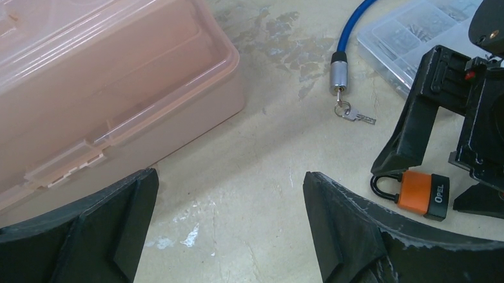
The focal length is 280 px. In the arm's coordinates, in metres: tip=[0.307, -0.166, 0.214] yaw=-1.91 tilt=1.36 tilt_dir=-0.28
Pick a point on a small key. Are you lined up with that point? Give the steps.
Small key: at (351, 115)
Going straight down, the gripper lands at: (279, 234)
Offset right in the image ≈ 0.103 m
Offset up in the image ≈ 0.141 m
Image right, in the arm's axes = (cos(yaw), sin(yaw)) = (cos(-1.91), sin(-1.91)) = (-0.333, -0.943)
Image up, in the arm's axes = (-sin(yaw), cos(yaw)) = (0.943, -0.333)
Move = offset right × image right + offset up × image up = 0.103 × (-0.333, -0.943) + 0.141 × (0.943, -0.333) = (0.099, -0.144) m
New position = tip + move = (0.307, -0.166) + (0.099, -0.144) = (0.406, -0.310) m
Length of the move = √(0.099² + (-0.144)²) = 0.175 m
Lined up (within 0.02 m)? 0.175 ≥ 0.02, so no
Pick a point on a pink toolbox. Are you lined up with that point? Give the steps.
Pink toolbox: at (102, 51)
Going straight down, the gripper lands at: (279, 234)
Offset right in the image ≈ -0.114 m
Offset up in the image ≈ 0.118 m
Image right, in the arm's axes = (cos(yaw), sin(yaw)) = (cos(-1.91), sin(-1.91)) = (-0.333, -0.943)
Image up, in the arm's axes = (-sin(yaw), cos(yaw)) = (0.943, -0.333)
Move = offset right × image right + offset up × image up = -0.114 × (-0.333, -0.943) + 0.118 × (0.943, -0.333) = (0.149, 0.068) m
New position = tip + move = (0.307, -0.166) + (0.149, 0.068) = (0.456, -0.098) m
Length of the move = √(0.149² + 0.068²) = 0.164 m
Lined up (within 0.02 m)? 0.164 ≥ 0.02, so no
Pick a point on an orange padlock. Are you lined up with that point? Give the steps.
Orange padlock: at (423, 196)
Going straight down, the gripper lands at: (279, 234)
Offset right in the image ≈ 0.153 m
Offset up in the image ≈ 0.027 m
Image right, in the arm's axes = (cos(yaw), sin(yaw)) = (cos(-1.91), sin(-1.91)) = (-0.333, -0.943)
Image up, in the arm's axes = (-sin(yaw), cos(yaw)) = (0.943, -0.333)
Move = offset right × image right + offset up × image up = 0.153 × (-0.333, -0.943) + 0.027 × (0.943, -0.333) = (-0.025, -0.153) m
New position = tip + move = (0.307, -0.166) + (-0.025, -0.153) = (0.282, -0.319) m
Length of the move = √((-0.025)² + (-0.153)²) = 0.155 m
Lined up (within 0.02 m)? 0.155 ≥ 0.02, so no
